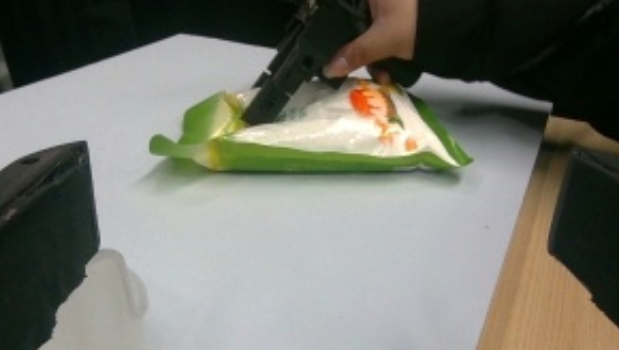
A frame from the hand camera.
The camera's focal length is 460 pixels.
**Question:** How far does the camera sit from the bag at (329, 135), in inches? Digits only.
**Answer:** 13.2

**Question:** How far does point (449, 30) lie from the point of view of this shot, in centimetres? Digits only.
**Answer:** 35.6

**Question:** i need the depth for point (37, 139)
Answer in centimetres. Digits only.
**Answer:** 38.5

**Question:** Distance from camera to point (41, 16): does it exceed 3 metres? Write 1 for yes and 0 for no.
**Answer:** 0

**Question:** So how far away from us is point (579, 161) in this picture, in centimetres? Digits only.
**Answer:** 8.5

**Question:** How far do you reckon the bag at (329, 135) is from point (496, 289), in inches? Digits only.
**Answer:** 5.8

